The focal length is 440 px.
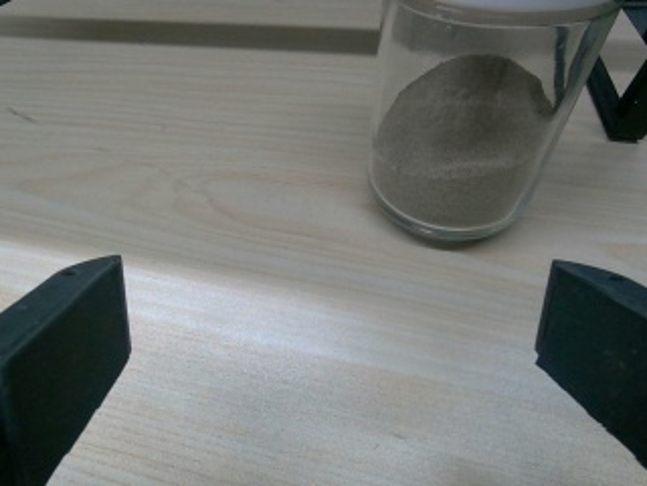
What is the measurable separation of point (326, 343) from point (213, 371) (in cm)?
5.0

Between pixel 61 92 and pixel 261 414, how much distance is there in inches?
12.46

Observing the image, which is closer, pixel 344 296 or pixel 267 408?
pixel 267 408

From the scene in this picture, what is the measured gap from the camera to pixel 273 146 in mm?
290

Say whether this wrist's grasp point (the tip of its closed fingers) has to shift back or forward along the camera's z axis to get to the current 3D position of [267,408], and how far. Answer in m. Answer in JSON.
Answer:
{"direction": "forward", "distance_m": 0.061}

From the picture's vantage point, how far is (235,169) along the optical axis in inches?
10.81

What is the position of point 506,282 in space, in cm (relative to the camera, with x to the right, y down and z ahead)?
(8.7, 1.9, 21.7)

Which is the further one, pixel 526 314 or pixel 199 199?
pixel 199 199

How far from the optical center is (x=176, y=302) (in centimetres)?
20.7

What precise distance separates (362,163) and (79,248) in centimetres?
17.2

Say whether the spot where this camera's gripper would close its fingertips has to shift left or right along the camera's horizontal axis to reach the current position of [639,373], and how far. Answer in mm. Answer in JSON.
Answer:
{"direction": "right", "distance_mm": 52}

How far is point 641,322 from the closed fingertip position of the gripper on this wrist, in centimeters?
6.4

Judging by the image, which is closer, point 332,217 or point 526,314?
point 526,314

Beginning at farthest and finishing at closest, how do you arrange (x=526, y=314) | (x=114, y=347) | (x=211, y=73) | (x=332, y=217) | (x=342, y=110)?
(x=211, y=73)
(x=342, y=110)
(x=332, y=217)
(x=526, y=314)
(x=114, y=347)

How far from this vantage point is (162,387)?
179 millimetres

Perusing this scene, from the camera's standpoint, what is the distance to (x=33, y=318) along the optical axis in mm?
62

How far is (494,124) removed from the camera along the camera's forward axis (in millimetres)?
185

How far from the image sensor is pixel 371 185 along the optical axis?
0.246 m

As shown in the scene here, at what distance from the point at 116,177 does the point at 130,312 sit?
10.9 centimetres

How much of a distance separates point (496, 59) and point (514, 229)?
0.103m

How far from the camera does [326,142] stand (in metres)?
0.292

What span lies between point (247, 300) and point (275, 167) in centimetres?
10.1

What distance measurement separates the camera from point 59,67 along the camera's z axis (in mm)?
369

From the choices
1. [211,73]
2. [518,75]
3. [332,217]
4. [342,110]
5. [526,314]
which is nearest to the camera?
[518,75]

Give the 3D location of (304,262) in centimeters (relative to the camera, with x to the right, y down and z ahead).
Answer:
(-1.0, 1.0, 22.5)

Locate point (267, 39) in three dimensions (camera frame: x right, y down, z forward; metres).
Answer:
(-0.051, -0.186, 0.398)

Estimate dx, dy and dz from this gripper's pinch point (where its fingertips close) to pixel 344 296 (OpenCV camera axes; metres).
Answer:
(0.009, 0.019, 0.098)
